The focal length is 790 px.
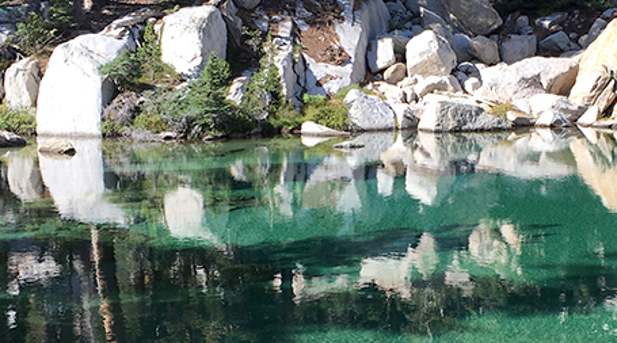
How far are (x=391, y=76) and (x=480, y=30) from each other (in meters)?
5.29

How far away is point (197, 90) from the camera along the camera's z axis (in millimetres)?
21019

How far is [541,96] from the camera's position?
2277cm

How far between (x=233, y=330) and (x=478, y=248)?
3.54 m

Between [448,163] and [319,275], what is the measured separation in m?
8.06

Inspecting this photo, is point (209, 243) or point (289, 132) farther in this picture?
point (289, 132)

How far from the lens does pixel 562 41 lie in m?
25.9

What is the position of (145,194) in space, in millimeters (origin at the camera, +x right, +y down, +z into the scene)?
(-2543, 364, 12831)

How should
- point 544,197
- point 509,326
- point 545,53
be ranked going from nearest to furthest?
point 509,326 < point 544,197 < point 545,53

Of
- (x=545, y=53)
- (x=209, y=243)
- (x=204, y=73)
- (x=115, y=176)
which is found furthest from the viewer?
(x=545, y=53)

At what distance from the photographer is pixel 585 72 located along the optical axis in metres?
23.2

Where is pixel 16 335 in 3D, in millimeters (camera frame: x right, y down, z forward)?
(-2300, 1305, 6562)

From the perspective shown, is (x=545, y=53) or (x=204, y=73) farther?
(x=545, y=53)

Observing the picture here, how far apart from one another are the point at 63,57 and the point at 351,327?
17642mm

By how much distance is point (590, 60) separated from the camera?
23.2 meters

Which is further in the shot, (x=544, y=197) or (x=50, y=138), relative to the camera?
(x=50, y=138)

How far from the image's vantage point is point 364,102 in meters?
22.0

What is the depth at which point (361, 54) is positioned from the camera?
932 inches

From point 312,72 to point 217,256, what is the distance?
14.5m

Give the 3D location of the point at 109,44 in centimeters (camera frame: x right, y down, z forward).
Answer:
(-538, -347, 2226)

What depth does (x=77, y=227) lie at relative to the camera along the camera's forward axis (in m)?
10.5

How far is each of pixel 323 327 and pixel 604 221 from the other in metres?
5.18

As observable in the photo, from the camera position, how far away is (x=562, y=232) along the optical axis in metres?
9.58
